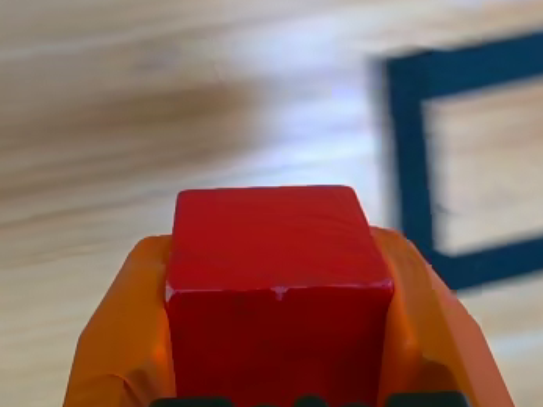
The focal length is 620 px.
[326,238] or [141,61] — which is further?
[141,61]

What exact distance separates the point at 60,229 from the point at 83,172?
0.024 m

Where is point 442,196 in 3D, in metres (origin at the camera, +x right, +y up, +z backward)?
(0.066, 0.003, -0.246)

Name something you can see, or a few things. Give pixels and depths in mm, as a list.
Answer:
- red cube (273, 293): 107 mm
- square (514, 151): 245 mm

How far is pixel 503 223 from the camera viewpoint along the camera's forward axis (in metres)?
0.254

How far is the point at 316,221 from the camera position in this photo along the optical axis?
12.5cm

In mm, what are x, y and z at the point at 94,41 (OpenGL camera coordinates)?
(-61, 56, -209)

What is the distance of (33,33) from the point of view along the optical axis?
205 millimetres

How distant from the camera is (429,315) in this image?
105 mm

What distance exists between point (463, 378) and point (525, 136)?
0.567ft

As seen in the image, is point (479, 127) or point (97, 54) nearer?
point (97, 54)

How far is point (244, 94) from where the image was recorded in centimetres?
22.3

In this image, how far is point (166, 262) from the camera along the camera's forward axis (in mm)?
121

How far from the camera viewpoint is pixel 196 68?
217 mm

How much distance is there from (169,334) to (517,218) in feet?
0.617

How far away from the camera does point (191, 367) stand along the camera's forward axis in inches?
4.46

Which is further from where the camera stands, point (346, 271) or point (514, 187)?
point (514, 187)

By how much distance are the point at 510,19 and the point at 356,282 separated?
16.0 cm
